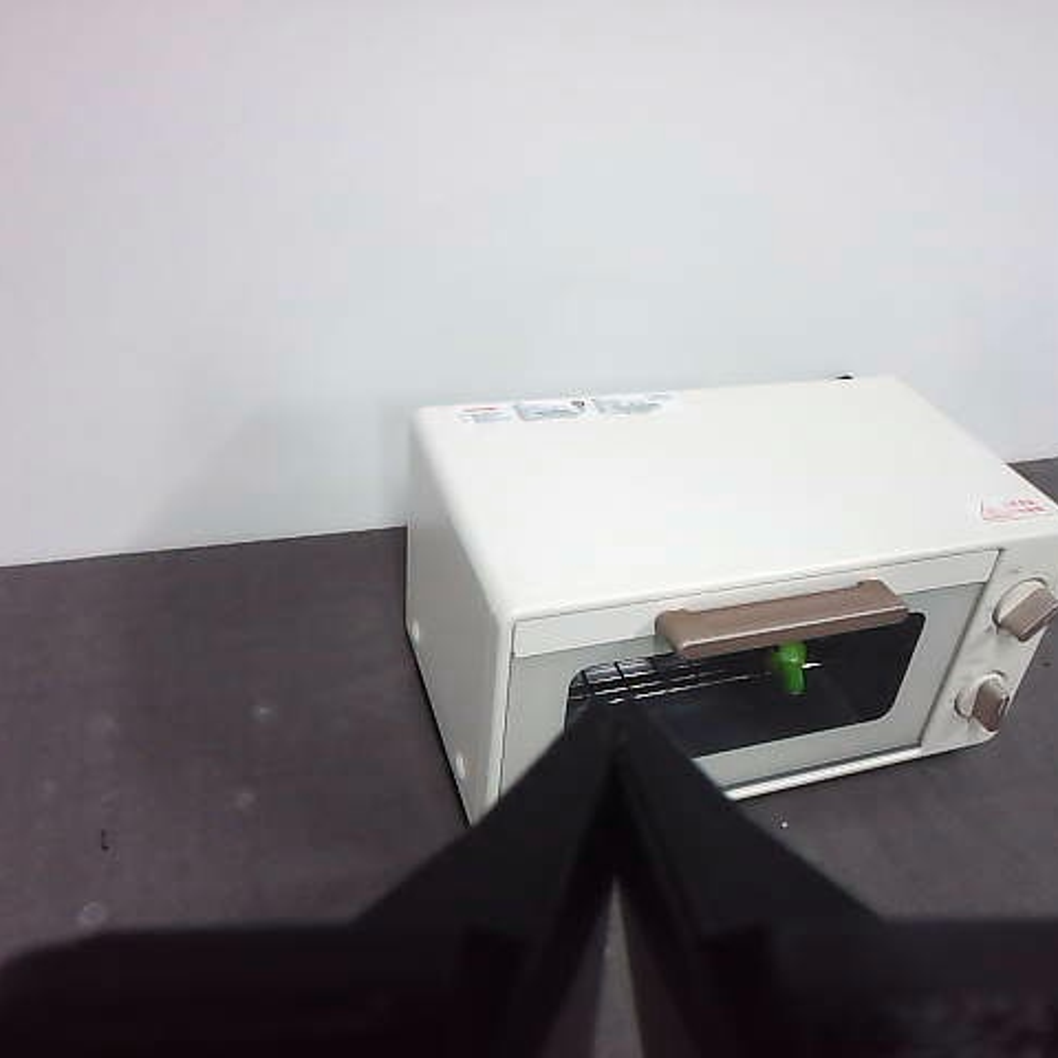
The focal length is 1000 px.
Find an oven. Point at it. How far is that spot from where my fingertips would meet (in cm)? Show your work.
Where the fingertips would meet: at (619, 770), depth ≈ 12.3 cm
Oven: at (739, 576), depth ≈ 50.9 cm
Forward = object depth − fingertip depth = 50.9 − 12.3 = 38.6 cm
Right of the fingertips ≈ 6.4 cm
Down from the fingertips ≈ -0.6 cm
Distance = √(forward² + right² + down²) = √(38.6² + 6.4² + (-0.6)²) = 39.1 cm
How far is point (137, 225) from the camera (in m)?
0.667
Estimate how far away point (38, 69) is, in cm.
60.0
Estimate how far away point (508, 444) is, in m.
0.594
